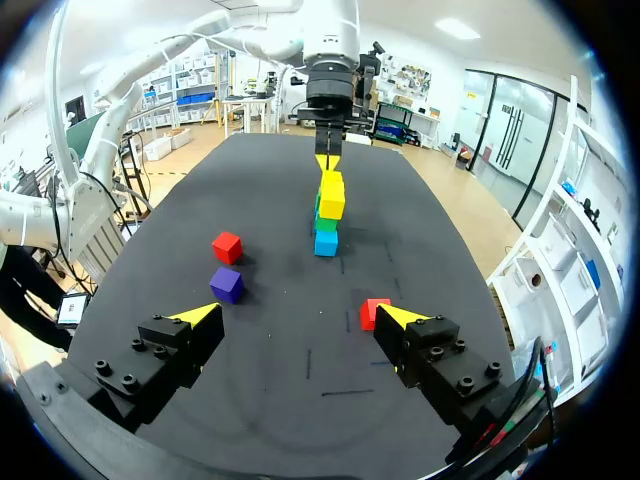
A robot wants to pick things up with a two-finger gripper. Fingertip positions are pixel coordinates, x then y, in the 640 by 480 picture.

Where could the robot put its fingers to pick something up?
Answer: [[204, 255], [255, 250]]

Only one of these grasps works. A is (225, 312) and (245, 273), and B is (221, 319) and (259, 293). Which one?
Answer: A

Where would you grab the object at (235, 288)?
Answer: [[209, 301], [247, 279]]

